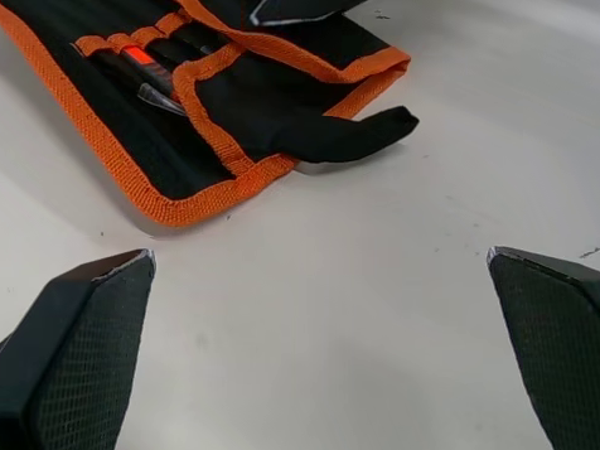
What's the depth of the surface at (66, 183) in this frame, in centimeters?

18.8 centimeters.

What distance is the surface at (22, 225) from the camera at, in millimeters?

175 millimeters.

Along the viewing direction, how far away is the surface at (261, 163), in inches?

7.3 inches.

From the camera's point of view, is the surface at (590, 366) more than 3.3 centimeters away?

Yes.

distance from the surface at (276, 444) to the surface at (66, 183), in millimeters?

124 millimeters.

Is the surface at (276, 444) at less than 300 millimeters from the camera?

Yes.

